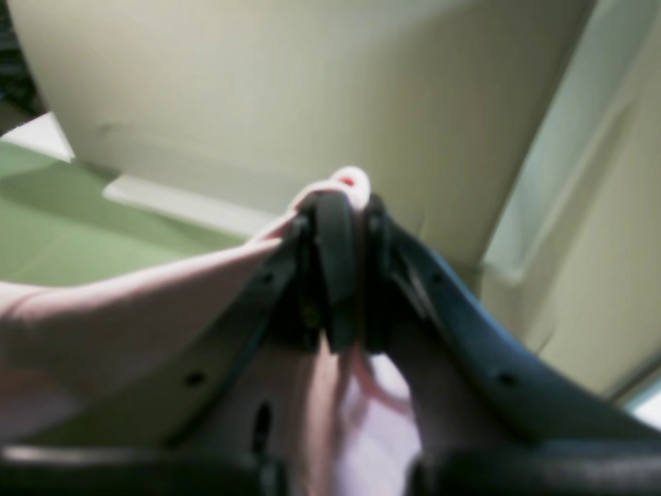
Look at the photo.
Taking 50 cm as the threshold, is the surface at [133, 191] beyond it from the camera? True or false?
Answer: true
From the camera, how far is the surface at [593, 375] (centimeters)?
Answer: 30.6 cm
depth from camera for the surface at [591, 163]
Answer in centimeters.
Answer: 39.1 cm
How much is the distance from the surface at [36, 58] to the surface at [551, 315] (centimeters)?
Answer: 80.1 cm
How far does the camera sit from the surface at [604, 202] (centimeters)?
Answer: 34.5 cm
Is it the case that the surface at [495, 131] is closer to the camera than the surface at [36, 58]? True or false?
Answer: true
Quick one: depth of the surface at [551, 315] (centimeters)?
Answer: 41.8 cm
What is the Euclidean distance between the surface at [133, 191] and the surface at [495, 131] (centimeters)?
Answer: 58.2 cm
